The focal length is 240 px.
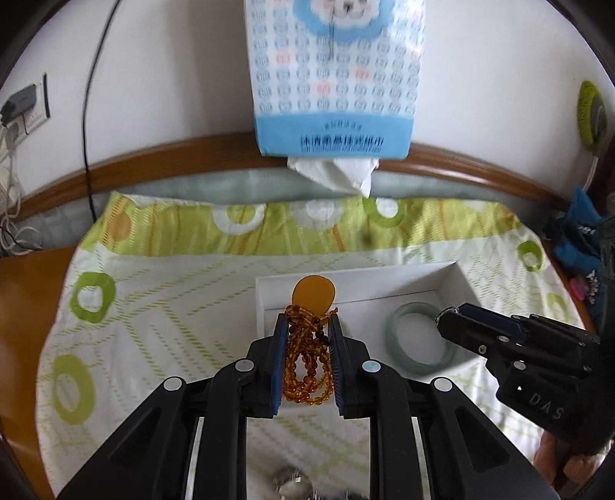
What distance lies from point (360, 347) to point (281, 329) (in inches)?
1.45

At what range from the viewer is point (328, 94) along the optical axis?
160 mm

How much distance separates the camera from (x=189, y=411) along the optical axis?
61mm

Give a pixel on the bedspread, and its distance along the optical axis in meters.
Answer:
[161, 330], 0.173 meters

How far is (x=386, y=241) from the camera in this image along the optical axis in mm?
274

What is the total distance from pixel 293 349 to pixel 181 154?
0.788 feet

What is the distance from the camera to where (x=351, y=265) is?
9.63 inches

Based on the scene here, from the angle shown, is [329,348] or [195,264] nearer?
[329,348]

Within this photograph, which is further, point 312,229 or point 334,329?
point 312,229

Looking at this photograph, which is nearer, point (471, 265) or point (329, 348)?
point (329, 348)

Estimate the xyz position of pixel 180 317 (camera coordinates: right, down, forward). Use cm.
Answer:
(-11.3, 5.0, 18.4)

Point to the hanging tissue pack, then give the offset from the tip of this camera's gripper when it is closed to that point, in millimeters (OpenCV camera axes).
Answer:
(329, 77), offset (17, -183, 18)

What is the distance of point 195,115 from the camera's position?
221mm

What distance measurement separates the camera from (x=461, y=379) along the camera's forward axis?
158mm

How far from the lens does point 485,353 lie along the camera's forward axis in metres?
0.101

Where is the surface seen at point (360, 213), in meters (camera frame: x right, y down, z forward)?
(0.065, -0.060, 0.289)

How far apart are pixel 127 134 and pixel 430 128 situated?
0.409m

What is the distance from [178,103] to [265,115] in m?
0.140

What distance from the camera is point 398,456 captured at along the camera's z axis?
0.129 ft
